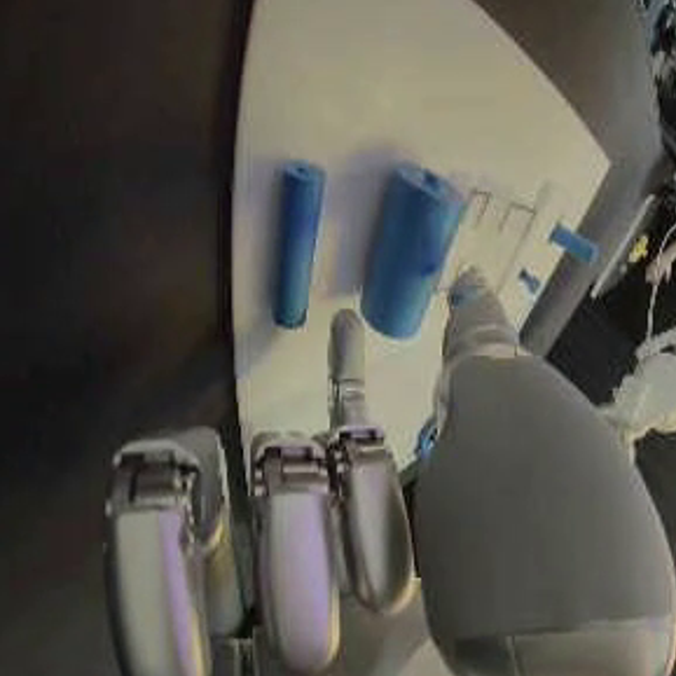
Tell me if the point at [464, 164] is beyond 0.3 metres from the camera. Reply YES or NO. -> NO
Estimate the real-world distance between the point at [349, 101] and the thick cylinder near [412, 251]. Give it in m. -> 0.052
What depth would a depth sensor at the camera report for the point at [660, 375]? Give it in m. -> 0.266
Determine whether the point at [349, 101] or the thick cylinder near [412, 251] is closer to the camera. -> point at [349, 101]
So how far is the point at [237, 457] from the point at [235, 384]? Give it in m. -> 0.048
